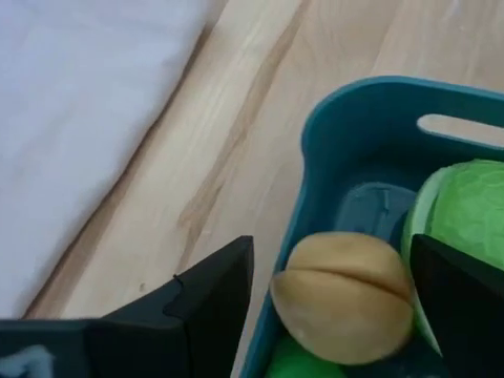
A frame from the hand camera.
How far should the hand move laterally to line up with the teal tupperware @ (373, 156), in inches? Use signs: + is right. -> +0.8
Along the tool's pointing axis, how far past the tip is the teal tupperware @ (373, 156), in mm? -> 41
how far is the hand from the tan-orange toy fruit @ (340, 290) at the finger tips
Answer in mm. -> 19
